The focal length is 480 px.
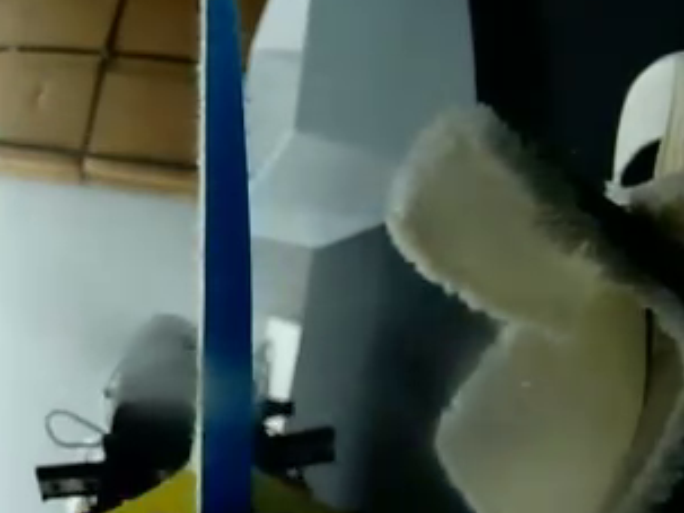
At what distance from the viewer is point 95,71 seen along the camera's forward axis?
4.153 feet

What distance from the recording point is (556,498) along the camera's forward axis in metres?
0.145

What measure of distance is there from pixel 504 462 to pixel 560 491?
0.028 m

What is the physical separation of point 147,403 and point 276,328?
1.233 metres

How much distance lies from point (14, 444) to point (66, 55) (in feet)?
4.306

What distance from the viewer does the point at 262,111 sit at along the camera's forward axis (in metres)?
0.677

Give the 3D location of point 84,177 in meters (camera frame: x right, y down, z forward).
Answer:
(-0.762, -0.255, 1.282)

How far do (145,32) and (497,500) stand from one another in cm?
156.2

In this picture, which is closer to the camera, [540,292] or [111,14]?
[540,292]

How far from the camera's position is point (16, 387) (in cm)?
124.3

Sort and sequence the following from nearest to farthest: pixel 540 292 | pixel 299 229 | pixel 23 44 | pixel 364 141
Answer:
1. pixel 540 292
2. pixel 364 141
3. pixel 299 229
4. pixel 23 44

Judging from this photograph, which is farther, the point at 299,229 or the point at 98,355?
the point at 98,355

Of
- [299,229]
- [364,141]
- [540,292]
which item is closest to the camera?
[540,292]

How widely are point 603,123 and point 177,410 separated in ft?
0.865

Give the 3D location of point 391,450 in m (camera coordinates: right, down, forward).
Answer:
(0.047, 0.158, 0.375)

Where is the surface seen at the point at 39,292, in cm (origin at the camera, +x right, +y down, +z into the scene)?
(-94.8, 10.3, 129.1)

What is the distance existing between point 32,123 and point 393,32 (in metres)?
1.326

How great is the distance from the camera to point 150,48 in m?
1.318

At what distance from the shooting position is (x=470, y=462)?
0.483 feet

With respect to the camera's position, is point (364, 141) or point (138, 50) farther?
point (138, 50)

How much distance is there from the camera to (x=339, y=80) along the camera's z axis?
30.9 centimetres

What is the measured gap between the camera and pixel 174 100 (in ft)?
4.362

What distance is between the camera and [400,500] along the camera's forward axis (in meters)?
0.340
